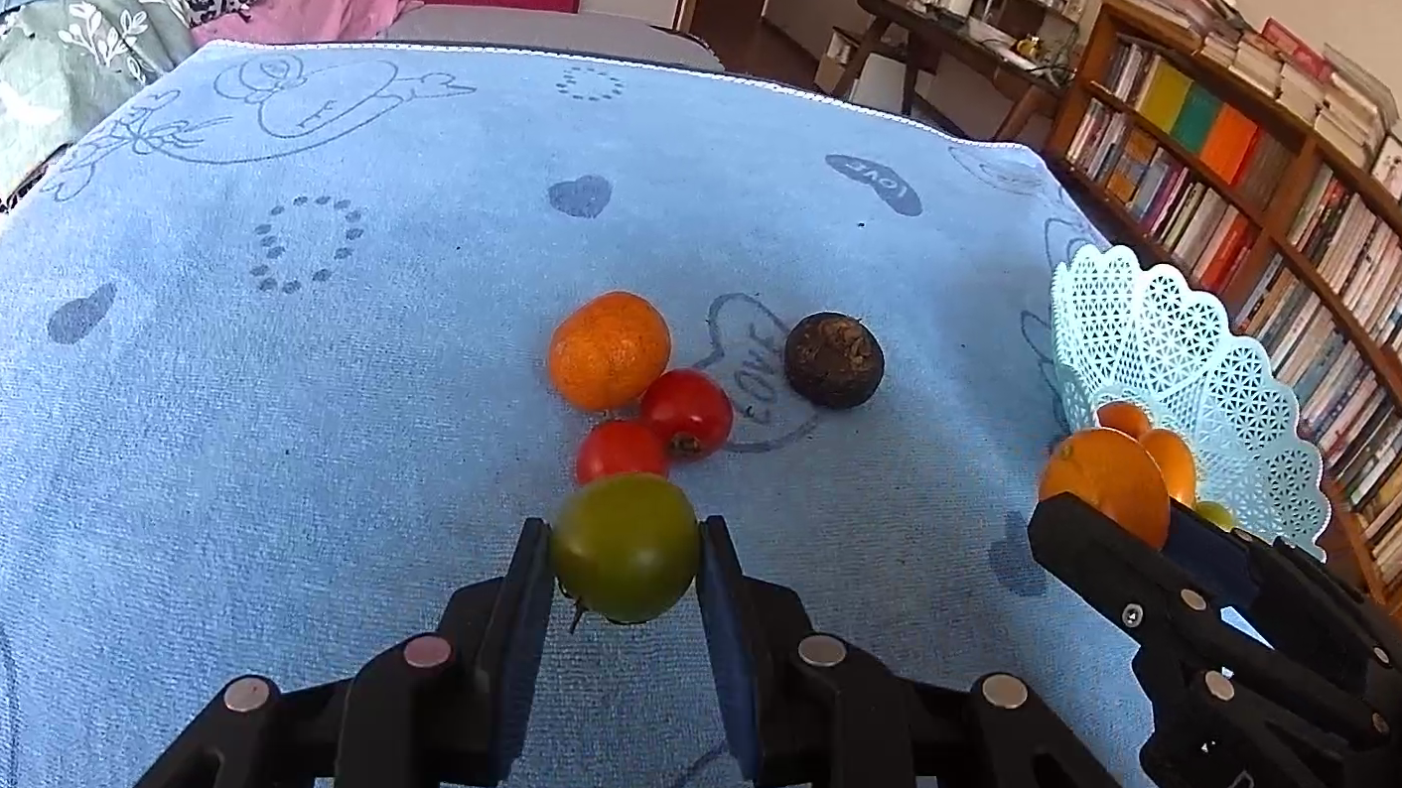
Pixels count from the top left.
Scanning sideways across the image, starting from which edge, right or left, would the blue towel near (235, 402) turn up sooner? Left.
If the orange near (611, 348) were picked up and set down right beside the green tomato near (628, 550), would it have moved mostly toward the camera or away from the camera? Toward the camera.
